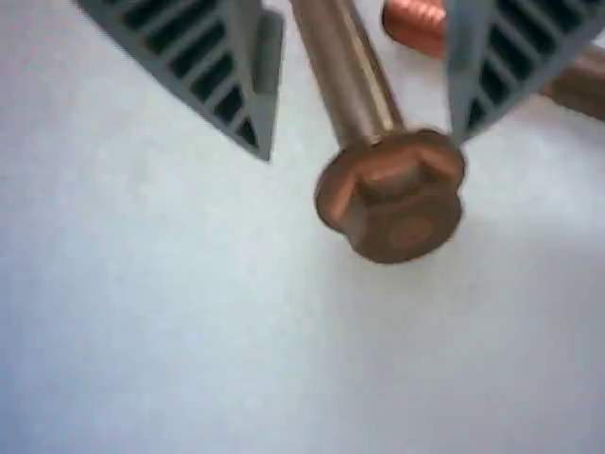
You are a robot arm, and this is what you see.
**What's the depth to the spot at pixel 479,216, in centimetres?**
13.9 centimetres

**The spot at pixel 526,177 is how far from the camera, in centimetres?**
13.1 centimetres

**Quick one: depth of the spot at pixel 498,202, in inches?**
5.4 inches

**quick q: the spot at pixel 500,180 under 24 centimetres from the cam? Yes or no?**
yes

